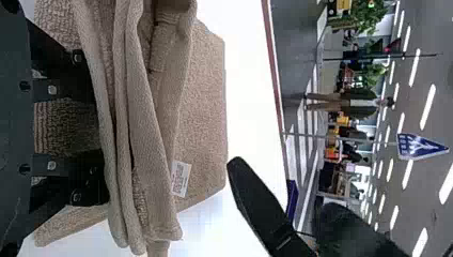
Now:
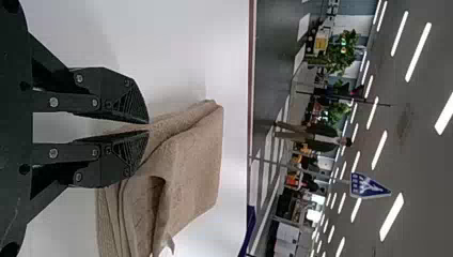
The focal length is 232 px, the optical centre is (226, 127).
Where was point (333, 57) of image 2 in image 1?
[360, 15]
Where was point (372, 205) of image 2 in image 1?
[426, 168]
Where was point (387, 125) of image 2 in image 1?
[434, 78]
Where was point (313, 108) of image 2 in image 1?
[344, 76]
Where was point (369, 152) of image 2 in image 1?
[415, 112]
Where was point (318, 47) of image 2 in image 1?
[342, 7]
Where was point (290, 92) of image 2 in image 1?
[316, 62]
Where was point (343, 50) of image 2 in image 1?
[371, 4]
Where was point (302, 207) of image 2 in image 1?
[346, 179]
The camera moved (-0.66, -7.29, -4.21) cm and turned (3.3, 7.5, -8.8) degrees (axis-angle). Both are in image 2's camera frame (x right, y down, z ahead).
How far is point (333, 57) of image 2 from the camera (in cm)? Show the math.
Match in image 1: (360, 15)
Lens distortion: small
Without the rotation = (360, 15) rotated by (-3.3, -7.5, 8.8) degrees = (333, 55)
Disparity in y = 55 - 57 = -2 px, too small to triangulate
Depth by eye ≈ 812.0 cm
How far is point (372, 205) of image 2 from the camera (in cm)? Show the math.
Match in image 1: (426, 168)
Lens distortion: small
Without the rotation = (426, 168) rotated by (-3.3, -7.5, 8.8) degrees = (372, 203)
Disparity in y = 203 - 205 = -2 px, too small to triangulate
Depth by eye ≈ 586.4 cm
